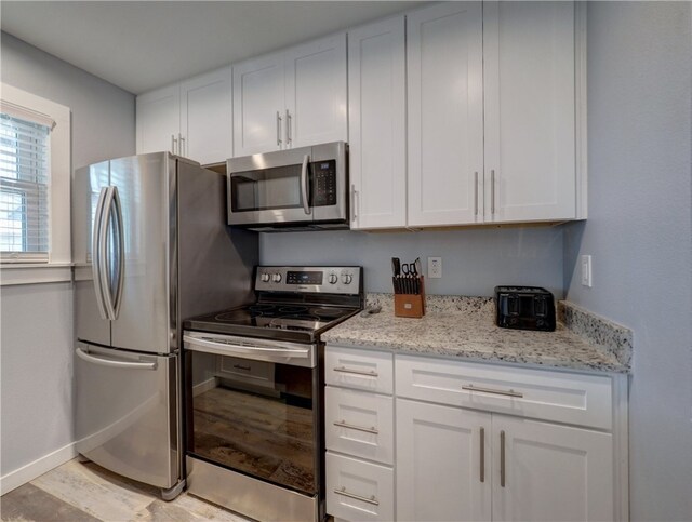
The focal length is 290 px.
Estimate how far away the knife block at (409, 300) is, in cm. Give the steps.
Opposite edges: (409, 276), (409, 318)
Actual span: about 22.9 cm
Span in pixels = 318 - 276 = 42 px
Distance = focal length * actual span / span in pixels = 290 * 22.9 / 42 = 158.1 cm
